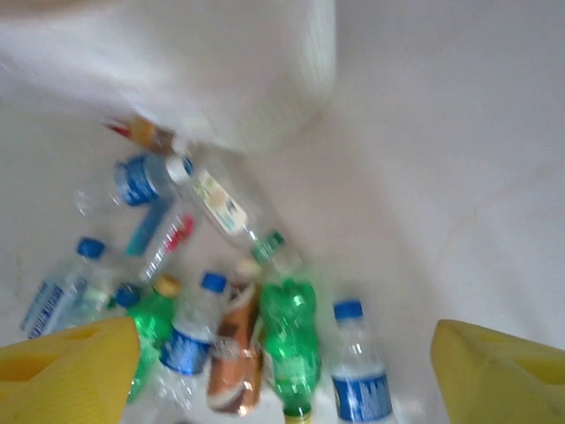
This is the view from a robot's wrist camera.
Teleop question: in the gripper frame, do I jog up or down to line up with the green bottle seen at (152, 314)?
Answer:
Down
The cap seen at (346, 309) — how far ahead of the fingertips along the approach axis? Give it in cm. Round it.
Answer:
Approx. 21 cm
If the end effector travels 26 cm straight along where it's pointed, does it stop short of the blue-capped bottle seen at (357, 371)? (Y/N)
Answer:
N
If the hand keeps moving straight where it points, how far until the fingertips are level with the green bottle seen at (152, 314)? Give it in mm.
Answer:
Approx. 242 mm
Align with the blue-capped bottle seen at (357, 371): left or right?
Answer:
Right
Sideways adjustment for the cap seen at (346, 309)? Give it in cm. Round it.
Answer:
7 cm right
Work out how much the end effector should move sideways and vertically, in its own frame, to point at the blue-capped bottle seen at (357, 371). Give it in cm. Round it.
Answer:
7 cm right, 22 cm down
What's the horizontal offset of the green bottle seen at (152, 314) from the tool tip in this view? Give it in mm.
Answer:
157 mm left
